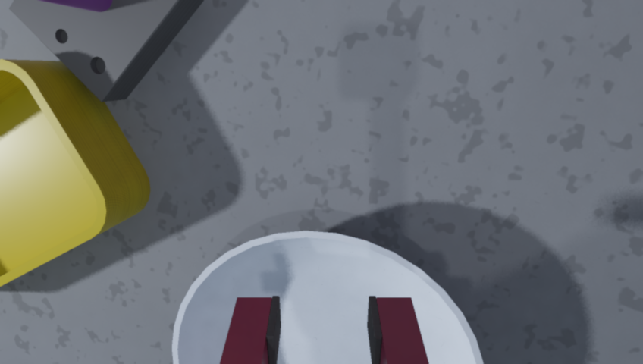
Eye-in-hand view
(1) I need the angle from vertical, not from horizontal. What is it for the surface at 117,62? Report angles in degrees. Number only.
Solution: 90
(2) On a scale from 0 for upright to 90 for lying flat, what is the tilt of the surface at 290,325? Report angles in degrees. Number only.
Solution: 90
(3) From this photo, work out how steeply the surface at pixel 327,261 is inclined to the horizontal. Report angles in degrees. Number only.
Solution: 29
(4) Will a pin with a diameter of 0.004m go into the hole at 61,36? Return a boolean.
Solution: true
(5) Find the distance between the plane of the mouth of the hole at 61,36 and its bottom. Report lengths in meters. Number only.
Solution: 0.003
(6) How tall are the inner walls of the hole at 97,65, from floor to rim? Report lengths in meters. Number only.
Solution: 0.004
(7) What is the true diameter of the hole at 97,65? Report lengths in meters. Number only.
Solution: 0.008
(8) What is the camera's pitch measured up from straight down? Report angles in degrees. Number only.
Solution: 18
